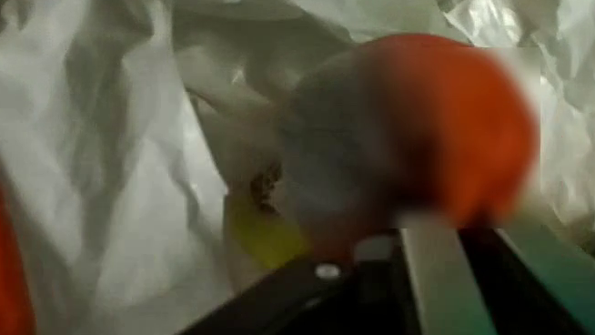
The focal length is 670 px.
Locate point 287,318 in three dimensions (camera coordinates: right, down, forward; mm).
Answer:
(-1, 24, 106)

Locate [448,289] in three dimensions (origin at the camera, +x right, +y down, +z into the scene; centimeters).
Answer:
(2.4, 1.9, 10.6)

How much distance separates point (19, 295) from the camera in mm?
189

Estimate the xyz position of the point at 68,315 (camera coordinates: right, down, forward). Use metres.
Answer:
(-0.060, 0.039, 0.181)

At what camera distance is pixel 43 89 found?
188 millimetres

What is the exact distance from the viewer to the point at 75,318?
0.591 ft

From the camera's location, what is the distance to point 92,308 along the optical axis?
17.8cm

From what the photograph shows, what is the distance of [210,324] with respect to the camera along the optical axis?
105 millimetres

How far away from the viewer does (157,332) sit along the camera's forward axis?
0.591 feet

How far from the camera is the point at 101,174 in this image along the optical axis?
0.182 metres

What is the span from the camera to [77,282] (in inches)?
7.03

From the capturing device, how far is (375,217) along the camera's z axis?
0.145 metres
